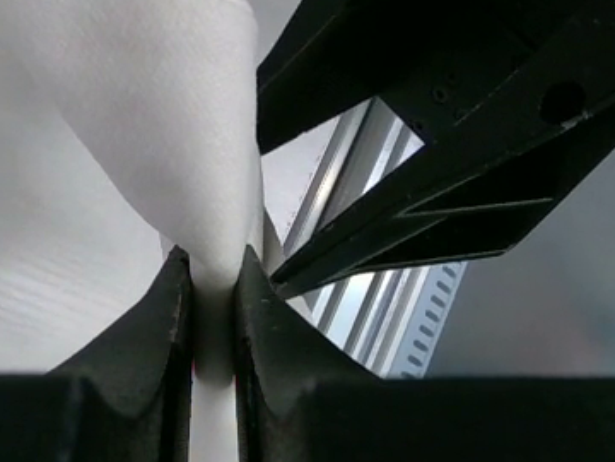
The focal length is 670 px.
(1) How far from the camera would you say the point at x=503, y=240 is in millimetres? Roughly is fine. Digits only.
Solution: 195
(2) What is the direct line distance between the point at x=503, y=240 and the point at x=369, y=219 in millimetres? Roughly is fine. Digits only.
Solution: 56
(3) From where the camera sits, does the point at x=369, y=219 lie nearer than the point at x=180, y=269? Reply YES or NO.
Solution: NO
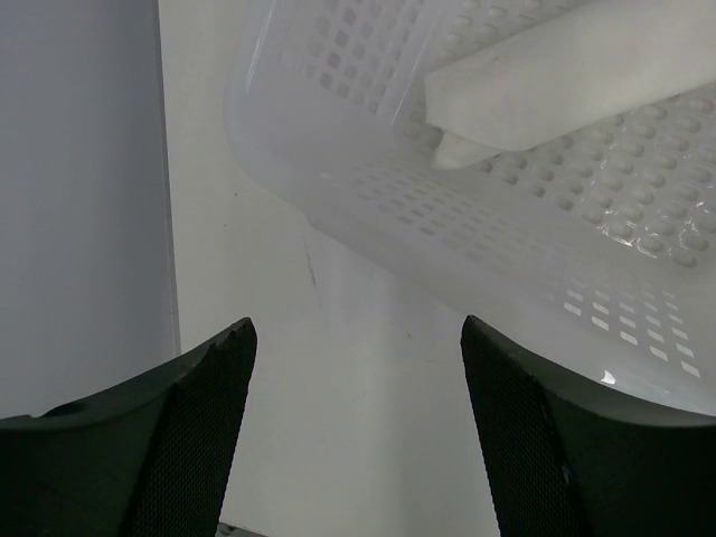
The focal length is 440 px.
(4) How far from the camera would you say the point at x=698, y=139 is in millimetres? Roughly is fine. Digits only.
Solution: 204
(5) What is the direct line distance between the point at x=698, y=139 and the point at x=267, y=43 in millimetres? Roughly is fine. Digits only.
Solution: 203
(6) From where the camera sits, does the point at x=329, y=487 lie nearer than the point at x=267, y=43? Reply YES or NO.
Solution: NO
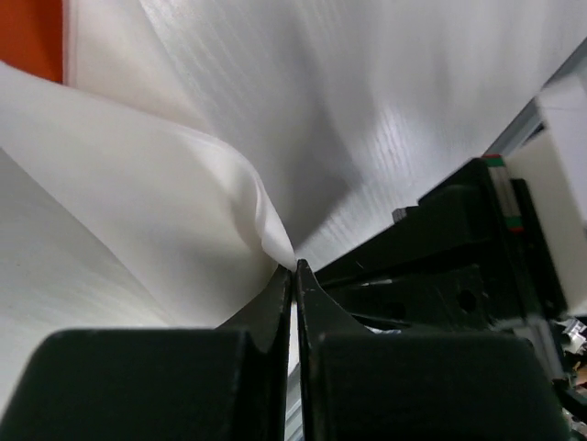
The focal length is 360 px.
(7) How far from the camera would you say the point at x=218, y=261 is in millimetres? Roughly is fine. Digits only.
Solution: 162
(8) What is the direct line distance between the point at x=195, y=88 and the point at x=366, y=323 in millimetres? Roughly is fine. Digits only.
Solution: 125
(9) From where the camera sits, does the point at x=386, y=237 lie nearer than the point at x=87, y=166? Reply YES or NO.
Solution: NO
